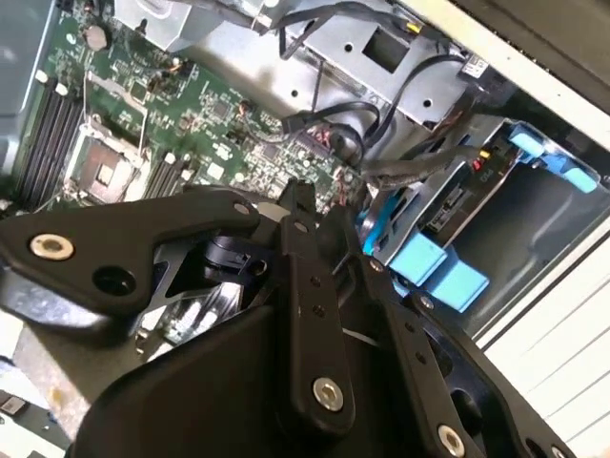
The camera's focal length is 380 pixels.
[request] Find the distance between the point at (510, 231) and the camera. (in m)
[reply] It's roughly 0.254 meters from the lens.
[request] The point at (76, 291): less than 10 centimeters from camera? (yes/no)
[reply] yes
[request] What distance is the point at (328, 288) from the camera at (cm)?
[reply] 9.1 centimeters from the camera.
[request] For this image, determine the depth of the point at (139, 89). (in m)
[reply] Maybe 0.342 meters.
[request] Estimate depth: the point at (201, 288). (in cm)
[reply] That's 10.0 centimeters.
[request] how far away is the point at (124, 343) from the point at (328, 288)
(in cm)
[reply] Estimated: 4.5 centimeters.
